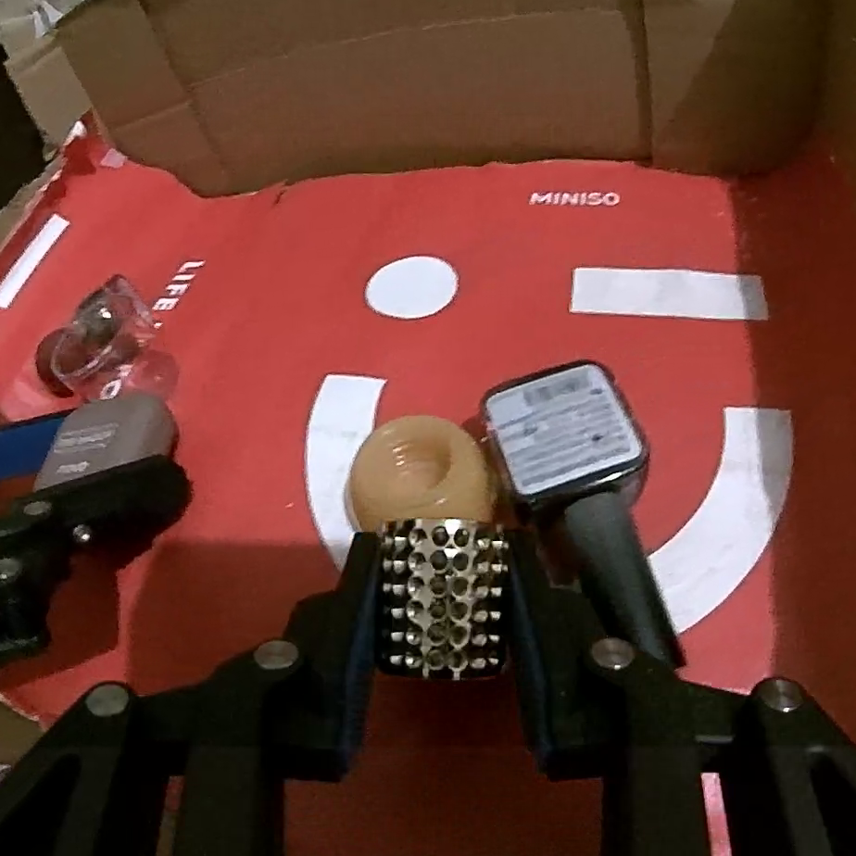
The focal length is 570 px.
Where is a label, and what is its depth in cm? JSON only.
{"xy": [558, 427], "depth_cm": 12.6}
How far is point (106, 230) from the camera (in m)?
0.249
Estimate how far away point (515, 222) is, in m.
0.207
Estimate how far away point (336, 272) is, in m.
0.210
